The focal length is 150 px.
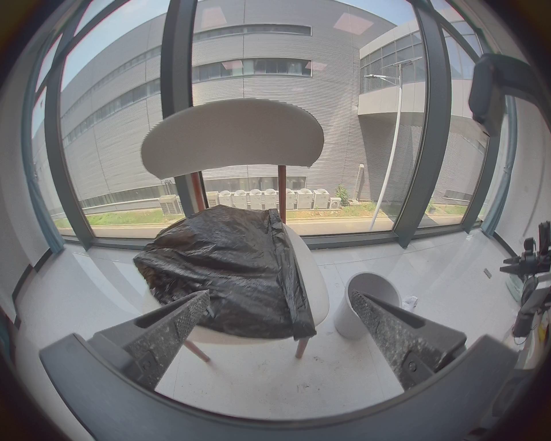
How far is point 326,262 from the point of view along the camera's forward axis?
889 millimetres

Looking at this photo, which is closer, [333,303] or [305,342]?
[305,342]

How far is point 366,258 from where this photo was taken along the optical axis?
35.47 inches

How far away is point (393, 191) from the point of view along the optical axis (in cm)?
87.7

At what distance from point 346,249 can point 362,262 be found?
0.146 metres

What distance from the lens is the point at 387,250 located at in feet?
3.119

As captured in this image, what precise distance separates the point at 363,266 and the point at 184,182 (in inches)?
43.56

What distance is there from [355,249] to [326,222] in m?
0.293

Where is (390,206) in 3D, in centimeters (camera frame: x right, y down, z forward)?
(85.3, -10.6, 93.7)

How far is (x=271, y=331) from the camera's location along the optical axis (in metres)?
0.201

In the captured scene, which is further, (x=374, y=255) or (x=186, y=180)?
(x=374, y=255)

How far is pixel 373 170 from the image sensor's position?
31.46 inches

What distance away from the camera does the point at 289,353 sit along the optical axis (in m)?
0.467

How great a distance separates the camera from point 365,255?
926 millimetres

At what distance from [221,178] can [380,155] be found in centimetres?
95.2

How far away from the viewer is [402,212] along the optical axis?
0.937 metres

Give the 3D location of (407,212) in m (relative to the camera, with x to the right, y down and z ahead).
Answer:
(0.989, -0.060, 0.891)

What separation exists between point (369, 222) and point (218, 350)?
1194 mm

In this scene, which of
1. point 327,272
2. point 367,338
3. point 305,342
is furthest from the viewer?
point 327,272

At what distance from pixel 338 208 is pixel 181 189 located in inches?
35.79

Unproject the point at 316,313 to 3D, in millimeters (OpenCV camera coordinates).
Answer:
(71, 163, 230)

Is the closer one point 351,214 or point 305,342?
point 305,342

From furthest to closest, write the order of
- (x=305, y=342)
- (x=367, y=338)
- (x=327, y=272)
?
(x=327, y=272) → (x=367, y=338) → (x=305, y=342)
